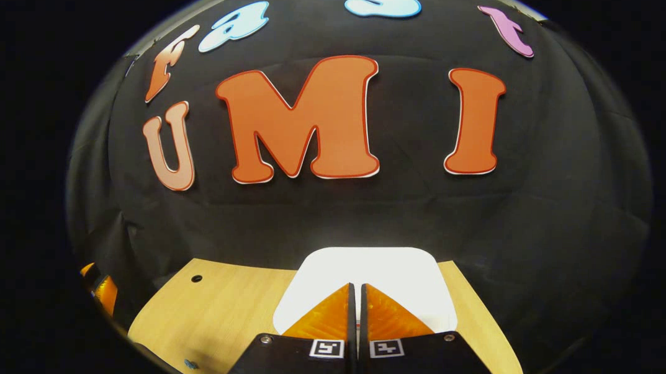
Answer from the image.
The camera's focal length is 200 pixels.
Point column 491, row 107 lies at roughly 311 millimeters from the camera.
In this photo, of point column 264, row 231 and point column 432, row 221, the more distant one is point column 264, row 231.
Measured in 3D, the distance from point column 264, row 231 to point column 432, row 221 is 465 millimeters.
